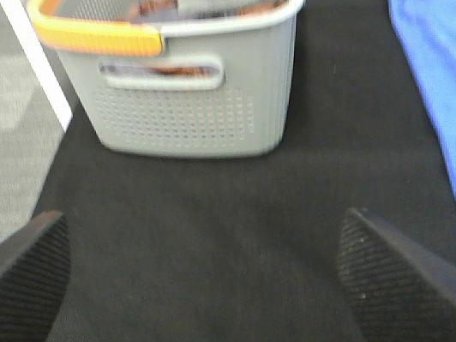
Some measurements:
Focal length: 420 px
Q: Find an orange-trimmed handle and give the pixel. Don't guess: give "n/a" if it isn't shown.
A: [94, 29]
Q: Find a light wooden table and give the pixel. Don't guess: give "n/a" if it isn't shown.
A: n/a
